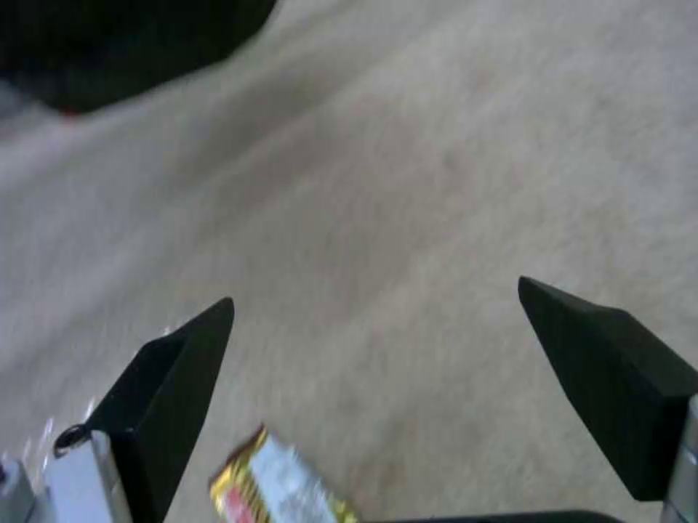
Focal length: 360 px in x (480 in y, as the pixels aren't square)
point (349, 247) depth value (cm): 35.1
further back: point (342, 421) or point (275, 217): point (275, 217)
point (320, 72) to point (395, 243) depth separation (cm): 17.7
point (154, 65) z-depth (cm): 20.6
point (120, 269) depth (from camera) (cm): 37.7
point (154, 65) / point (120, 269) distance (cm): 23.4
